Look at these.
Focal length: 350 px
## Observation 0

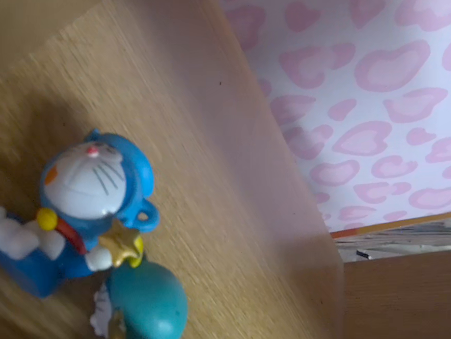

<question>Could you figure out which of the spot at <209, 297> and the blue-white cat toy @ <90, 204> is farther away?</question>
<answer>The spot at <209, 297></answer>
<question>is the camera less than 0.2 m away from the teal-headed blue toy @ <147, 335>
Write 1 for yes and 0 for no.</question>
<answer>1</answer>
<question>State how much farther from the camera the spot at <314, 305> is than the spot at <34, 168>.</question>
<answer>0.183 m</answer>
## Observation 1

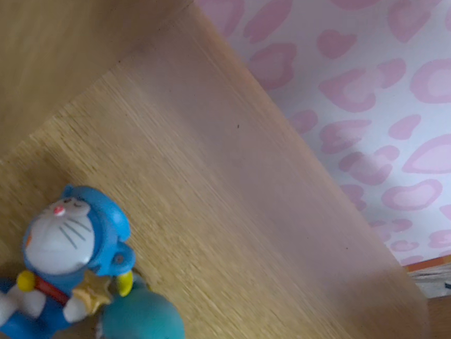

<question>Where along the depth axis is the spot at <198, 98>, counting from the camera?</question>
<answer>0.217 m</answer>
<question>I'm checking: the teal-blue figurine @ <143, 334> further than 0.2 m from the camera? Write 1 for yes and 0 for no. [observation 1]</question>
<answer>0</answer>
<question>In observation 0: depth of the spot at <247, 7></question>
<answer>0.437 m</answer>
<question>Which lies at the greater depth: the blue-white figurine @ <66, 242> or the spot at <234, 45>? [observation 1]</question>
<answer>The spot at <234, 45></answer>
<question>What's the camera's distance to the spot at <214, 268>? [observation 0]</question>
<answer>0.170 m</answer>
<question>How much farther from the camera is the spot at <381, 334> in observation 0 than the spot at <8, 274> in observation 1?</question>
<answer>0.220 m</answer>
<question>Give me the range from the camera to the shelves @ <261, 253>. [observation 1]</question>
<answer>0.197 m</answer>
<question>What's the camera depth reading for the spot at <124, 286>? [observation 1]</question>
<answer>0.099 m</answer>
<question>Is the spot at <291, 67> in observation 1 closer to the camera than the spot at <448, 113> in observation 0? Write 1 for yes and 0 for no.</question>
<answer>1</answer>
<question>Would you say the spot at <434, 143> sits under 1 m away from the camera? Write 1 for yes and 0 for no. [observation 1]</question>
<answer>1</answer>
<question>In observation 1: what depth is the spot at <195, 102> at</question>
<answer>0.213 m</answer>
